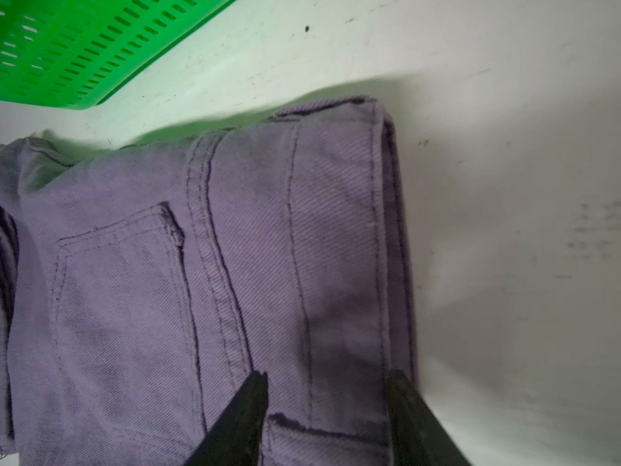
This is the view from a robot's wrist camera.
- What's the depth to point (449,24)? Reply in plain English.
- It's 101 mm away.
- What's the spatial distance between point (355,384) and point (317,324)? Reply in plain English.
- Approximately 25 mm.
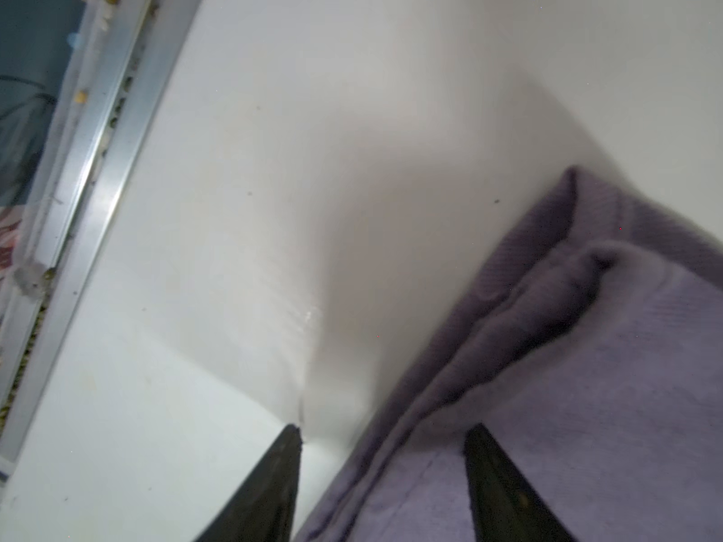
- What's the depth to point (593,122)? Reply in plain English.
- It's 60 mm away.
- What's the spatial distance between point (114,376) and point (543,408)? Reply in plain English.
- Approximately 128 mm.
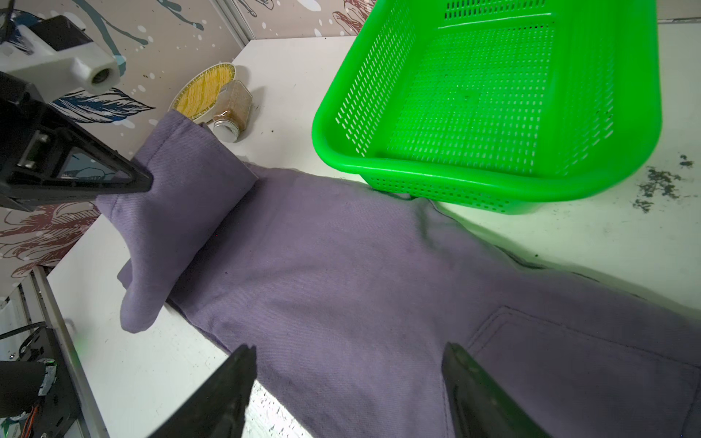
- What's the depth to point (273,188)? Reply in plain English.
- It's 384 mm away.
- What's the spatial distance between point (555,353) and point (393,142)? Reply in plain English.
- Approximately 265 mm.
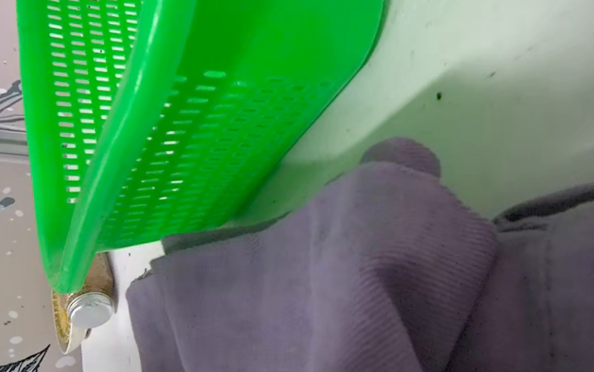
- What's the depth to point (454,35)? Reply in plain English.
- It's 162 mm away.
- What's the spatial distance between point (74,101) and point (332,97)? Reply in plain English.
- Approximately 207 mm.
